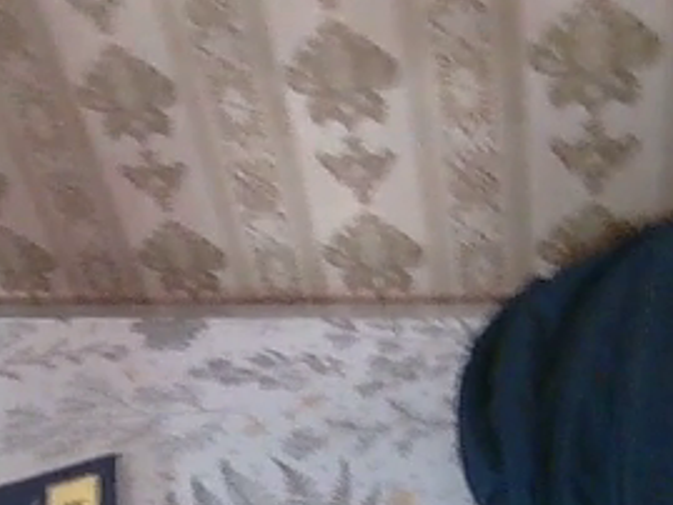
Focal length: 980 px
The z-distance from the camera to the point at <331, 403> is 60.4 centimetres.
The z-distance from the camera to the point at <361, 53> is 58.2 centimetres.
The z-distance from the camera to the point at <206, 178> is 65.9 centimetres.
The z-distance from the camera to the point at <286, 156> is 63.6 centimetres.
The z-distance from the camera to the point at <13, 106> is 64.9 centimetres.
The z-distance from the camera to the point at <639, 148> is 59.0 centimetres.
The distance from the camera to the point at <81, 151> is 66.4 centimetres.
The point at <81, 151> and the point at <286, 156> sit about 14.6 centimetres from each other.
